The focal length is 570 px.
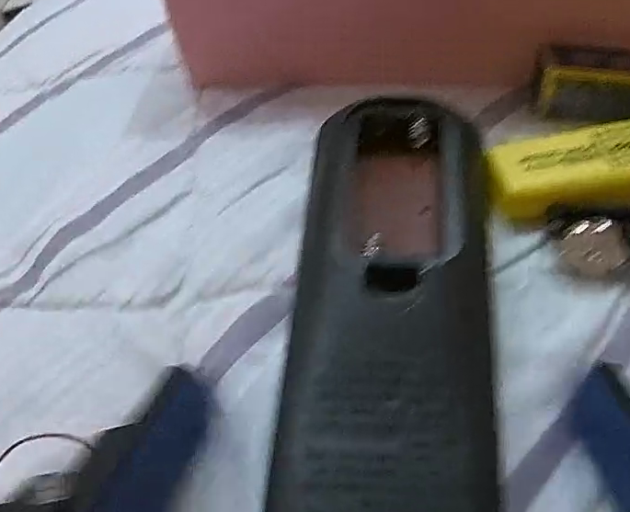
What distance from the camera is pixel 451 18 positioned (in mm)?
153

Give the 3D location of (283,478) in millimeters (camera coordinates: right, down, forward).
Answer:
(-6, 40, 97)

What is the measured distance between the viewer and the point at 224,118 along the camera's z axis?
0.560 ft

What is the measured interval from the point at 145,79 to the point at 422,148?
0.349ft

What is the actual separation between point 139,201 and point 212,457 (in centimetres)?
7.6

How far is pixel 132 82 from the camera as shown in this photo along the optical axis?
0.188 metres

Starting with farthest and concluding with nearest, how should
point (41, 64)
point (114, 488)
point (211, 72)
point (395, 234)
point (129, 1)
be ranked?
point (129, 1), point (41, 64), point (211, 72), point (395, 234), point (114, 488)

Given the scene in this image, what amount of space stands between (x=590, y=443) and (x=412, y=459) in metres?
0.036

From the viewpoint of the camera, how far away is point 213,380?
0.390 feet

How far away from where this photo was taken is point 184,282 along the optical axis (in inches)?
5.33

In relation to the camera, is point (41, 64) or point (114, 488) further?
point (41, 64)

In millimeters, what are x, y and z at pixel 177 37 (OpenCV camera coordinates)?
(-46, -70, 172)

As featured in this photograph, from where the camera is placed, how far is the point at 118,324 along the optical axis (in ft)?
0.426

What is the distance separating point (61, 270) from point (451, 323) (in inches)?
3.95

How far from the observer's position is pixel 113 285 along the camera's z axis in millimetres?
137

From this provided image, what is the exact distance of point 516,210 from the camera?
0.133 meters

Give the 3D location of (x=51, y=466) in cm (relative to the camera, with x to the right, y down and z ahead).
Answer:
(-5.9, 4.6, 10.9)

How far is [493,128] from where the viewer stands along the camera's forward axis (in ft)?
0.509

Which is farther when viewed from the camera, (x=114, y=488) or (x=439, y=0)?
(x=439, y=0)

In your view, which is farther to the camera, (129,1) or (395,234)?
(129,1)

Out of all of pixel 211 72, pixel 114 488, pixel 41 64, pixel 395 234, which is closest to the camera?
pixel 114 488

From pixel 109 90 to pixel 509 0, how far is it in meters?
0.137

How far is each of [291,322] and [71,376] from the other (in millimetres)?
54
